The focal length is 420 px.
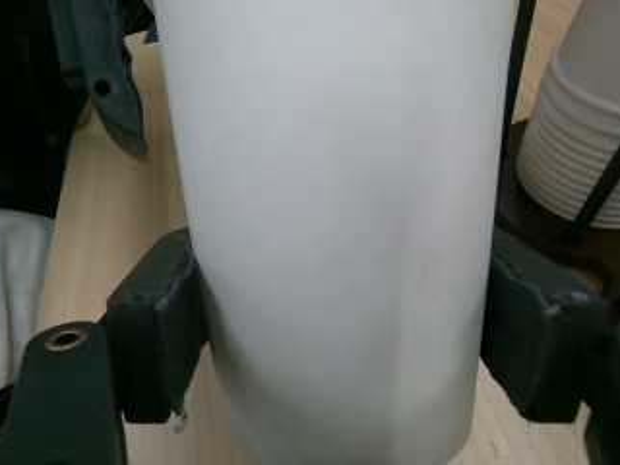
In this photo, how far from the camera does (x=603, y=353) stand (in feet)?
0.213

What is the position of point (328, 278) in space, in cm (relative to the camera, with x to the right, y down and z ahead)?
(0.3, 0.7, 6.3)

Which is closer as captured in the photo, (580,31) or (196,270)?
(196,270)

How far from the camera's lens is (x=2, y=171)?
11.68 inches

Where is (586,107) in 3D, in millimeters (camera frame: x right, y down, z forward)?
(109, -50, 168)

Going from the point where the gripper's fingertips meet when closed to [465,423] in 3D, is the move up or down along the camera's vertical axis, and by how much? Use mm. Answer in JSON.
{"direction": "down", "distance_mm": 32}

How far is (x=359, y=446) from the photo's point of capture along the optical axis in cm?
7.5

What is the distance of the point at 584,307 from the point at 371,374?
34 mm

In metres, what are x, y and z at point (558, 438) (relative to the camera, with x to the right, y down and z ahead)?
(0.096, 0.080, 0.165)

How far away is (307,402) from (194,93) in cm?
5.3

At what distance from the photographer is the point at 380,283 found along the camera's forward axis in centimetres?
6.3

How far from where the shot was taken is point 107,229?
10.53 inches

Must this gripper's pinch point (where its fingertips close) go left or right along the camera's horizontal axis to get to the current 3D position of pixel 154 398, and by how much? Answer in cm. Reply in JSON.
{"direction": "left", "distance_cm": 3.1}

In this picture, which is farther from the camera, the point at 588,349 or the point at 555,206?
the point at 555,206

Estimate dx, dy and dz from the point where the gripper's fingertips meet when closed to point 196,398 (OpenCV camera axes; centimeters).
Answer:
(-5.8, 7.0, 8.1)

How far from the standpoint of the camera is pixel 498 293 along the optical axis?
79 millimetres

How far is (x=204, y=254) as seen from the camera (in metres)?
0.073

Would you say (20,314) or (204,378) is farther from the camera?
(20,314)

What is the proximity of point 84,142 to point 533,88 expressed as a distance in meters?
0.337

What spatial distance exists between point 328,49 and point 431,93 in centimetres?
1.4

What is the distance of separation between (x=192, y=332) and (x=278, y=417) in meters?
0.022

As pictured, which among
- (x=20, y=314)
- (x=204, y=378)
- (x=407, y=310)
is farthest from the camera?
(x=20, y=314)

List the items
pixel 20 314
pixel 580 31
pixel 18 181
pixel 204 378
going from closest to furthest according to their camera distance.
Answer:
pixel 580 31 → pixel 204 378 → pixel 20 314 → pixel 18 181

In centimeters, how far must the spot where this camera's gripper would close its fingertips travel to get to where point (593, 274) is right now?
15.7

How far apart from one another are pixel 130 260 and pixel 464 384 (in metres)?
0.217

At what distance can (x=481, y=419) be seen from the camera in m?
0.172

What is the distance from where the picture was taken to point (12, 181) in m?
0.301
